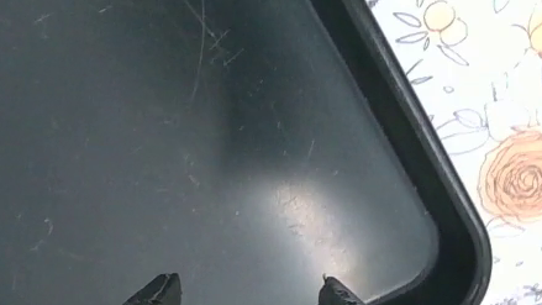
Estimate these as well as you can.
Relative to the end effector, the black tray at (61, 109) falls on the left.
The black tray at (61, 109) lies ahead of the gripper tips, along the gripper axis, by 9.3 cm.
